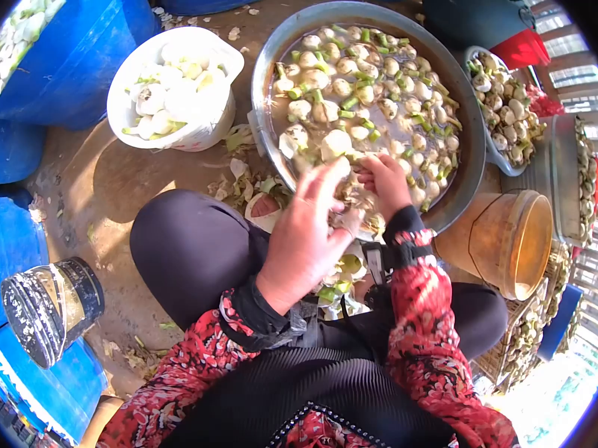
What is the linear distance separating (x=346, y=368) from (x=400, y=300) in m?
0.137

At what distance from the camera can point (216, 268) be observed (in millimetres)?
225

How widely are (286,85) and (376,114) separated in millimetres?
221

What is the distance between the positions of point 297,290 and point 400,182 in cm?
23.5

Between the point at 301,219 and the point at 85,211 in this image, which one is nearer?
the point at 301,219

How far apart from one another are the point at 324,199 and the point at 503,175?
3.366 feet

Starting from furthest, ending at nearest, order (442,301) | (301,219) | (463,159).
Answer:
(463,159) > (442,301) > (301,219)

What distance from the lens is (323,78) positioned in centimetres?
44.9

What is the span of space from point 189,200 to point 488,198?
2.457ft

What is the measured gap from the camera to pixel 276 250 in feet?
0.774

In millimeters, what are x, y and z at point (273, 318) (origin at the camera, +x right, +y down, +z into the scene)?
(-25, 95, 216)

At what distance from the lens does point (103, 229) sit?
550mm

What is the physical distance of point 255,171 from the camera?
1.955ft

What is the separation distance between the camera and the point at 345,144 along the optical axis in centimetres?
40.7

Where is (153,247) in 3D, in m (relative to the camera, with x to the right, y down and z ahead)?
(-0.153, 0.025, 0.206)

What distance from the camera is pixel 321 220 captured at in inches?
9.09

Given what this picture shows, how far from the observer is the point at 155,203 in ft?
0.680

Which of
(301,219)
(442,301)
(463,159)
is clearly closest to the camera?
(301,219)

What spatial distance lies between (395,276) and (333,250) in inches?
5.98

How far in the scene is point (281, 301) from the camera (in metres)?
0.218

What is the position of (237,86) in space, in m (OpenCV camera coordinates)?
(-0.175, -0.404, 0.566)
